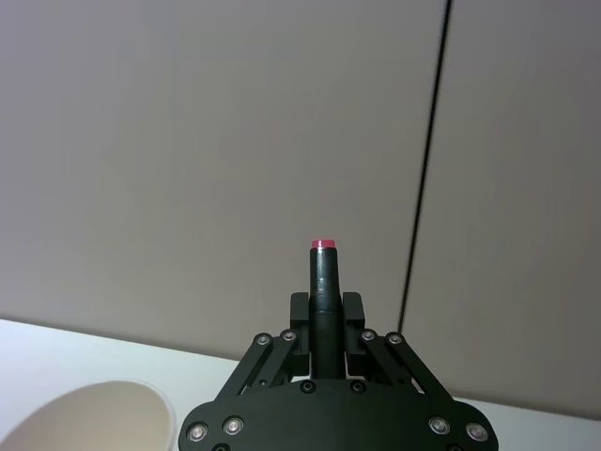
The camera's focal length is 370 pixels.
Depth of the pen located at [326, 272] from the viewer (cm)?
16.6 cm
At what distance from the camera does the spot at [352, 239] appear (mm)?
318 mm
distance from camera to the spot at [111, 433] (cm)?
22.8 cm
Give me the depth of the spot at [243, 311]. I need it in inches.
14.7 in
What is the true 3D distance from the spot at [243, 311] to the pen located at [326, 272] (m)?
0.229 m
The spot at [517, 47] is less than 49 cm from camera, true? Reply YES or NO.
YES
